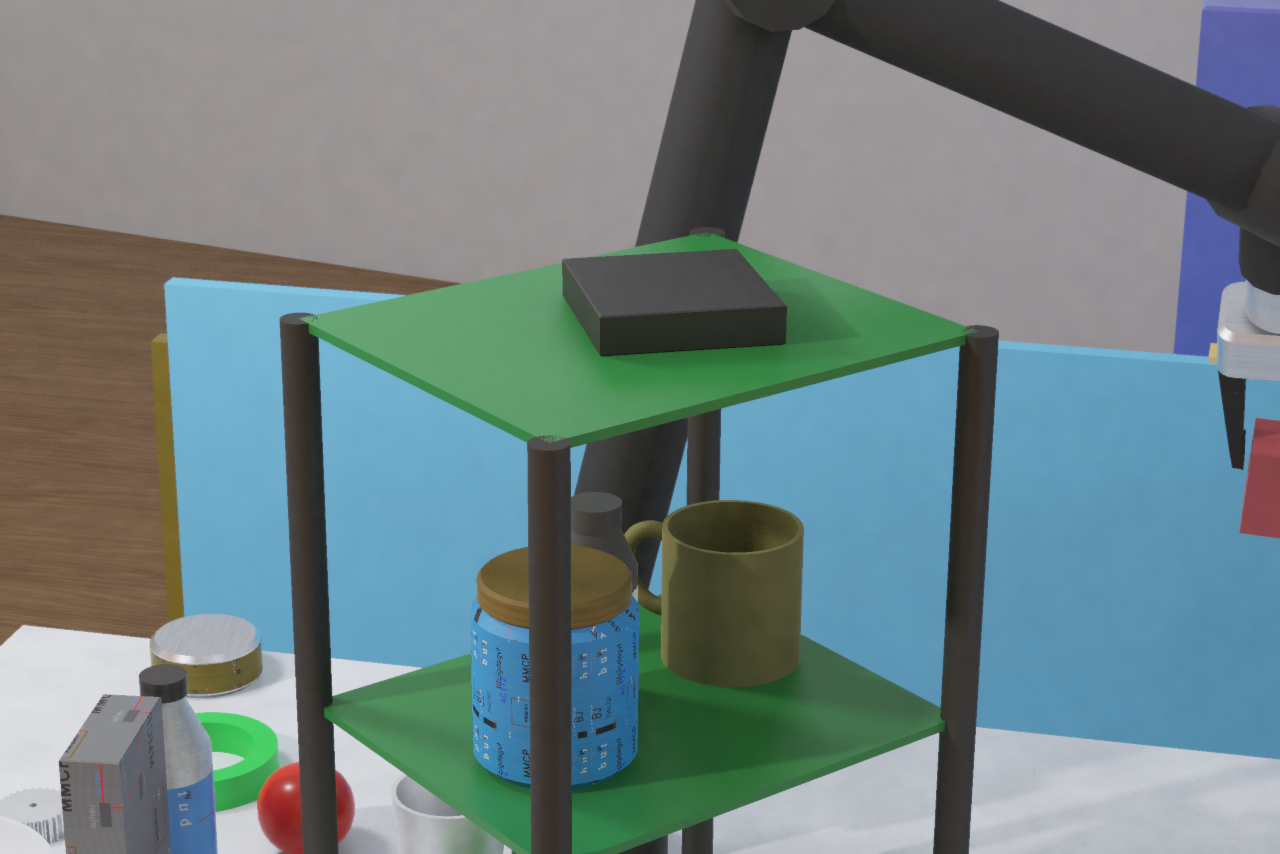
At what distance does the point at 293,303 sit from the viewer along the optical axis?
2.34 m

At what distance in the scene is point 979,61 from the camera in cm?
157.4

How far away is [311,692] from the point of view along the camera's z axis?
144.9 cm

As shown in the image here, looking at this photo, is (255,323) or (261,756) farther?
(255,323)

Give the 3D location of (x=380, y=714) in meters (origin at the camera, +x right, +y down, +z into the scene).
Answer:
(-0.144, 0.160, 1.447)

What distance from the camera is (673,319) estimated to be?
1328mm

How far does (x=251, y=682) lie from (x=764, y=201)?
3085 mm

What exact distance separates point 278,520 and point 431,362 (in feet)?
3.70

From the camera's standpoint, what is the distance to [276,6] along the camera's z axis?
17.364 feet

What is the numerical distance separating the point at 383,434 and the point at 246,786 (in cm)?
59.5

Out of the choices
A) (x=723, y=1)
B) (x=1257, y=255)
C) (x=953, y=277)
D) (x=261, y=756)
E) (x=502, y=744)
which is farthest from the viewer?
(x=953, y=277)

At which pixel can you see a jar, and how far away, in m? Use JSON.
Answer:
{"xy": [591, 667], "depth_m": 1.340}

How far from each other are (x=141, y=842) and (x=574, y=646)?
1.241 ft

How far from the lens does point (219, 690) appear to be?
1.98 m

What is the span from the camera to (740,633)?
4.825 ft

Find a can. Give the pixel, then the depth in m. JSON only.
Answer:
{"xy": [210, 652], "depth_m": 1.973}

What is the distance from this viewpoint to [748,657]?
147.7 cm

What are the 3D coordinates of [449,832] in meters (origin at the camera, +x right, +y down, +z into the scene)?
(-0.117, 0.248, 1.593)

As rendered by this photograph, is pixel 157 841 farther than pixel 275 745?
No
